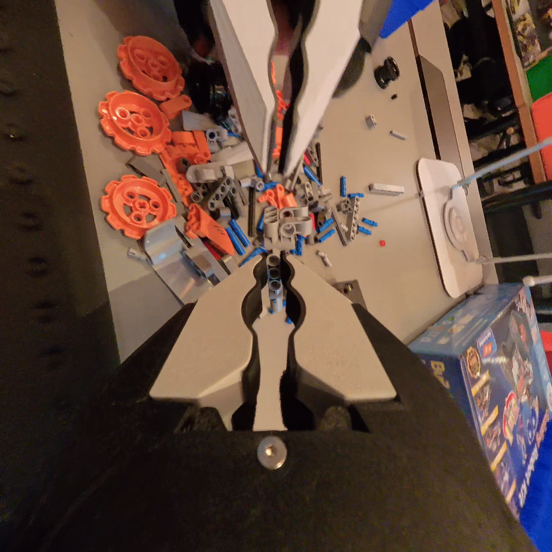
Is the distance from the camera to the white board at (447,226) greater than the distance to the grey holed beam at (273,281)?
Yes
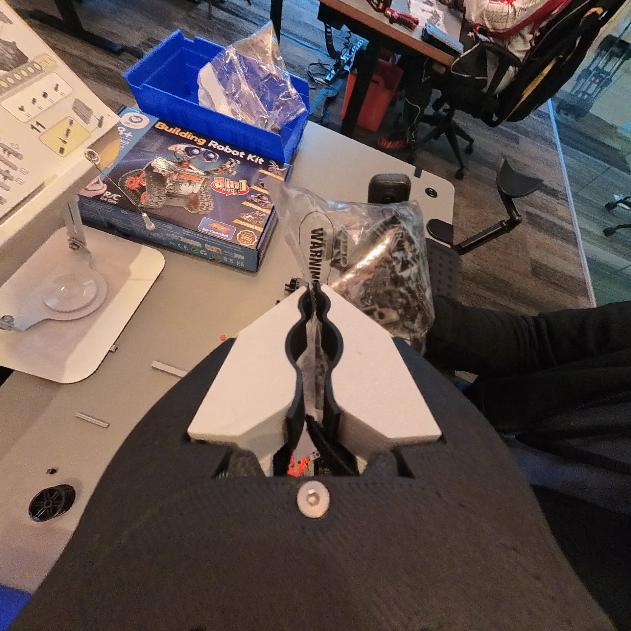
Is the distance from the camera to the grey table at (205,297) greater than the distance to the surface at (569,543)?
Yes
